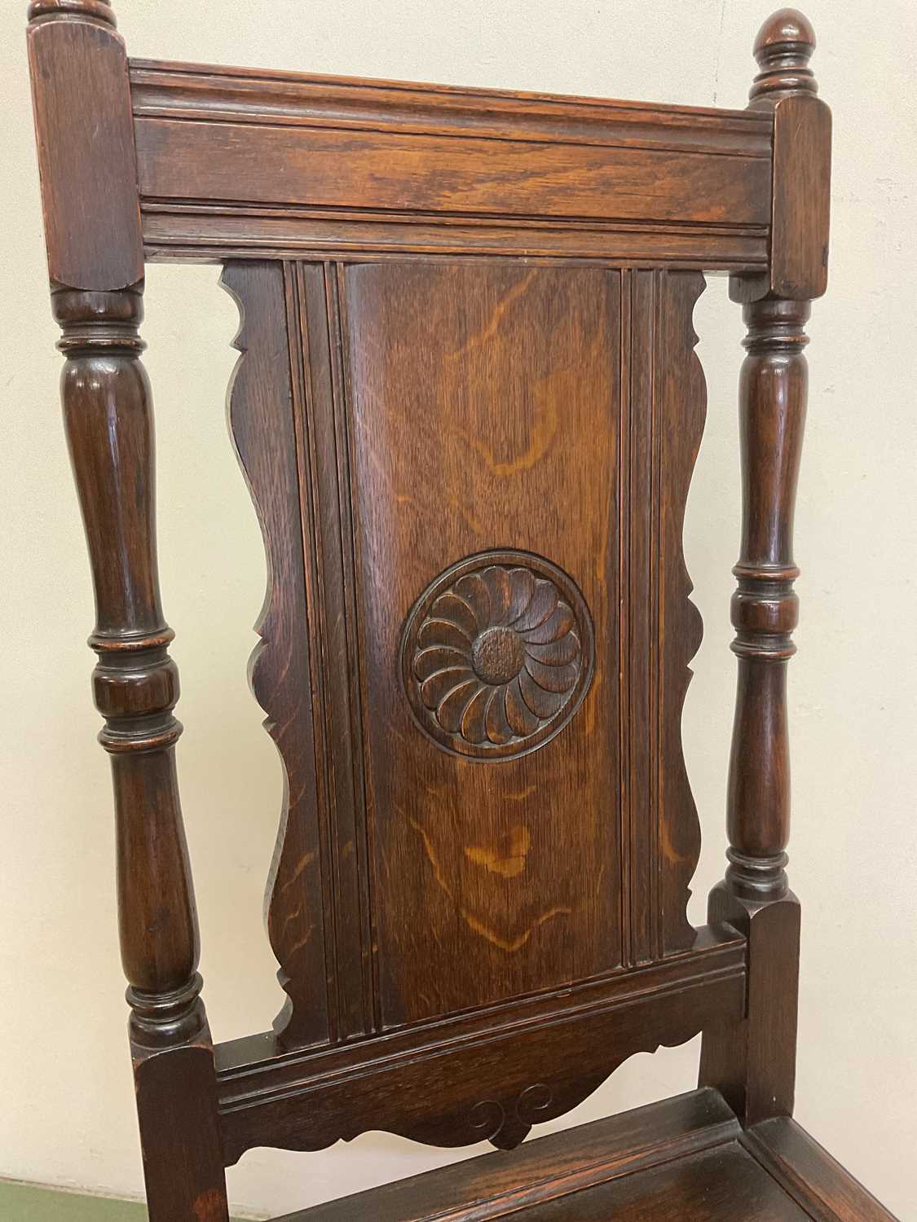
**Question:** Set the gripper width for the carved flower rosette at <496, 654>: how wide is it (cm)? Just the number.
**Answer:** 11.5

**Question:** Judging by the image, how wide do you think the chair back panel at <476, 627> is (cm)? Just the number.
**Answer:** 26.1

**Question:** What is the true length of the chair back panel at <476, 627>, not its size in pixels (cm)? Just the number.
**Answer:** 44.4

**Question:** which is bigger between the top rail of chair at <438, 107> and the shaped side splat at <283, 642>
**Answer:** shaped side splat

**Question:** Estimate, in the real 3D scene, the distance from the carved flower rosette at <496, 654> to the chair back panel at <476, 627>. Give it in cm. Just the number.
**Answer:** 2.0

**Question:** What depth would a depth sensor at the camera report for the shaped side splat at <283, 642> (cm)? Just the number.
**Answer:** 82.6

